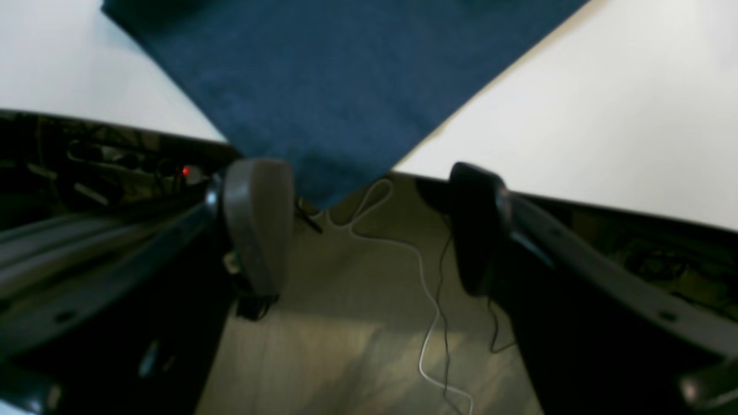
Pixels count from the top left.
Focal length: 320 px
nearer item, the point at column 138, row 190 vs the point at column 617, row 135 = The point at column 617, row 135.
nearer item, the point at column 598, row 176 vs the point at column 486, row 316 = The point at column 598, row 176.
sensor-to-point at column 400, row 46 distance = 146 millimeters.
the point at column 578, row 48 depth estimate = 154 millimeters.
